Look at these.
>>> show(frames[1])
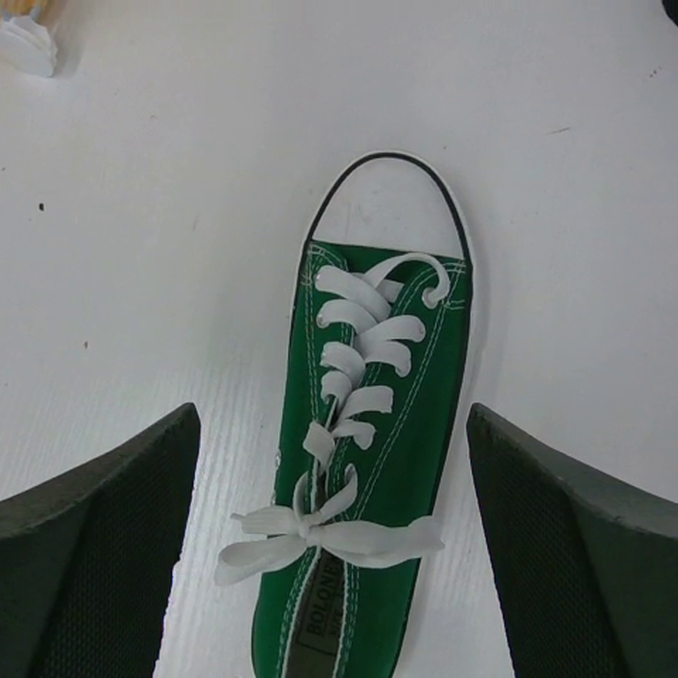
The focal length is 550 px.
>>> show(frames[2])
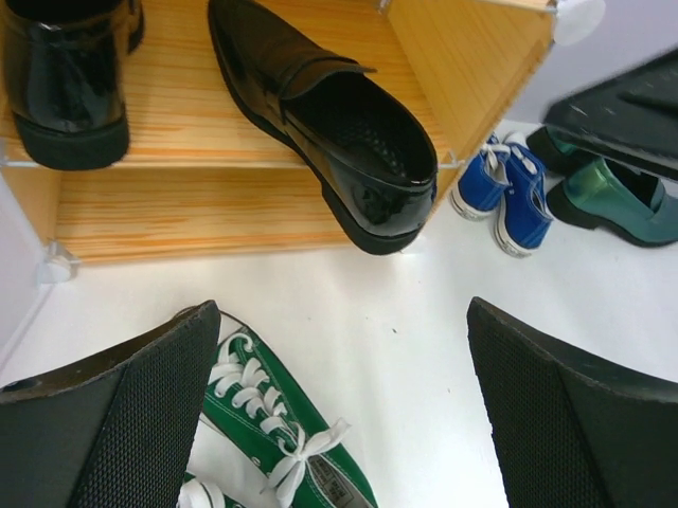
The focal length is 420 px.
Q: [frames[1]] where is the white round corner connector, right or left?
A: left
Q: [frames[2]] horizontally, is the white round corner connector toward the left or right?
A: right
